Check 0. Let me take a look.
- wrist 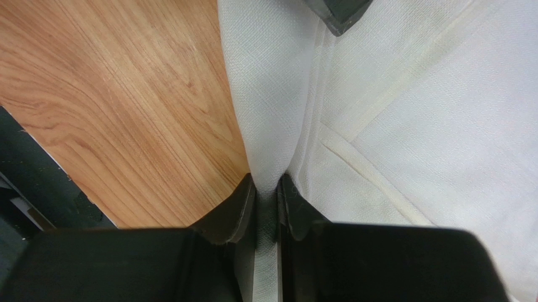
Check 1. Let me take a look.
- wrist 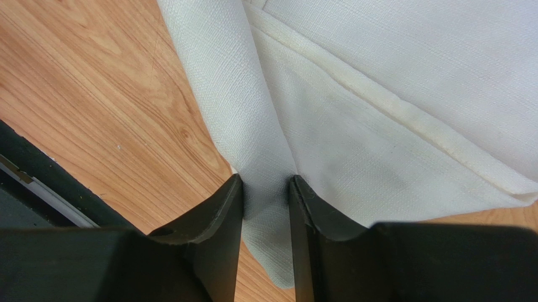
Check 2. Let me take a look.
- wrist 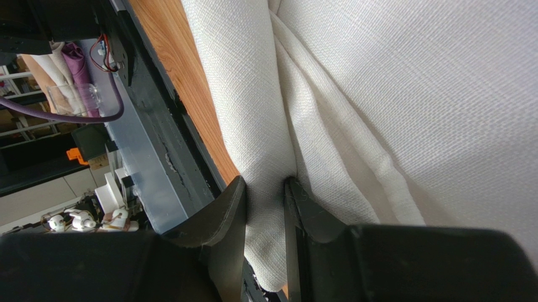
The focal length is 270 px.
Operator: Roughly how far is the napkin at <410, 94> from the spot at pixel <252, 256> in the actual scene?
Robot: 109 mm.
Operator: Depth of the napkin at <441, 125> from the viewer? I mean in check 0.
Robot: 161 mm.
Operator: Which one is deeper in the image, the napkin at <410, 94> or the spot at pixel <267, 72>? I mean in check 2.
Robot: The spot at pixel <267, 72>.
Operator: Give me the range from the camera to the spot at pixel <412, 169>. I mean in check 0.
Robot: 165 mm.
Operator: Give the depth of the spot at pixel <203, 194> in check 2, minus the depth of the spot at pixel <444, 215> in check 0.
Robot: 115 mm.
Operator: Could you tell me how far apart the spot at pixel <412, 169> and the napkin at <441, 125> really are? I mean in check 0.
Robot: 31 mm.
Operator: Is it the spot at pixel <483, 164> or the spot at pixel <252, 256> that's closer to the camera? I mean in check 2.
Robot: The spot at pixel <483, 164>.
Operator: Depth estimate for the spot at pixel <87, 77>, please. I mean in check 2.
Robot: 674 mm.
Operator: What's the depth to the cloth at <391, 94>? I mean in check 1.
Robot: 142 mm.
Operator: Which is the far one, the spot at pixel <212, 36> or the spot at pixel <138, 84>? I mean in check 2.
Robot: The spot at pixel <138, 84>.
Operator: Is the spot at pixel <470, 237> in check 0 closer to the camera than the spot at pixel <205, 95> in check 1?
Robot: Yes.
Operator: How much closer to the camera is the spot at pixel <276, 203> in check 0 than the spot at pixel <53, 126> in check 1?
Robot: 23 mm.
